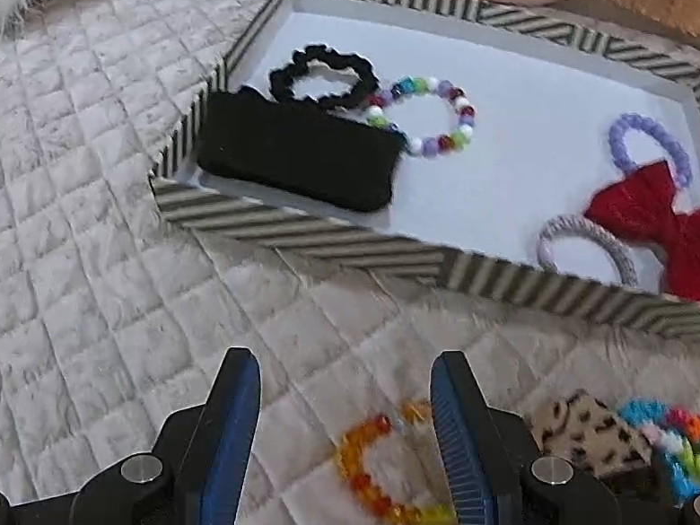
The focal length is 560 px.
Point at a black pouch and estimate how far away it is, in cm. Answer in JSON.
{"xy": [301, 149], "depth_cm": 28.4}
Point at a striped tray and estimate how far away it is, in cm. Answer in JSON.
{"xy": [187, 202], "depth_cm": 26.4}
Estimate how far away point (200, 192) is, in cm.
25.5
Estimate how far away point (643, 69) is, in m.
0.366
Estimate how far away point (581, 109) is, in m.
0.355
